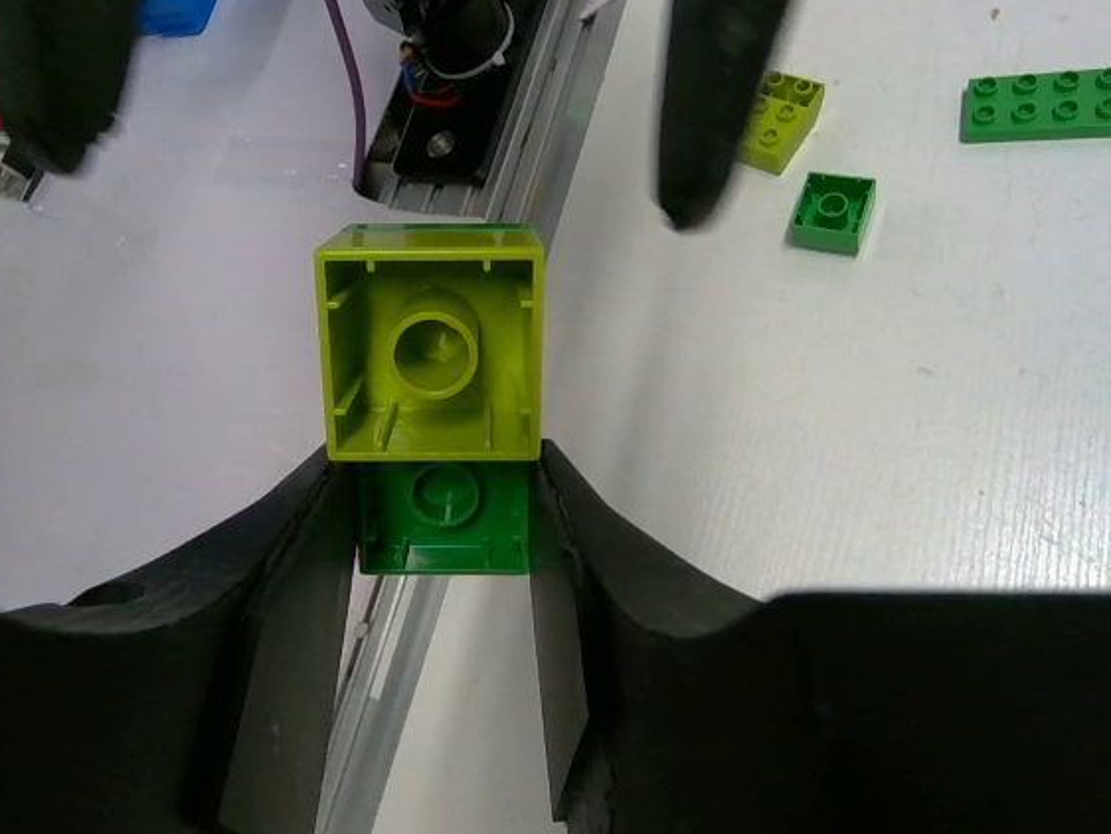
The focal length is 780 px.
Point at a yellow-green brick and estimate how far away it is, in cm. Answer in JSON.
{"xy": [783, 113], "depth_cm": 40.5}
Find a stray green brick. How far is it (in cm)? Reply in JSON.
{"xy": [837, 202], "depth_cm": 37.7}
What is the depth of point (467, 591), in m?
0.407
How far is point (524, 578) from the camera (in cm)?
39.6
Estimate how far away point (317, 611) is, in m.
0.107
